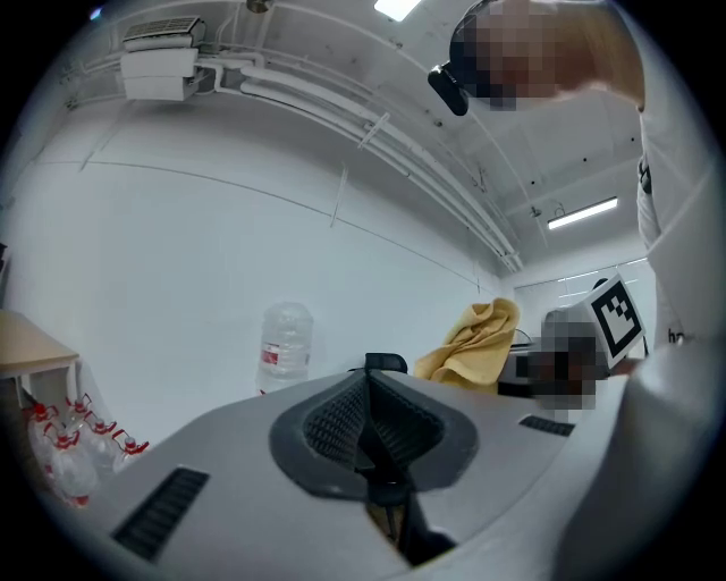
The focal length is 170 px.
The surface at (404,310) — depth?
~146.6 cm
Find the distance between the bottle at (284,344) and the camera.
~70.7 cm
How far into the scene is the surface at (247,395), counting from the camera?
~74.9 cm
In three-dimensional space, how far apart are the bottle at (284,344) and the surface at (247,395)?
~44.8 cm
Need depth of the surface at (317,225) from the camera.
~117.8 cm
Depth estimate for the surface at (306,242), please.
~111.3 cm
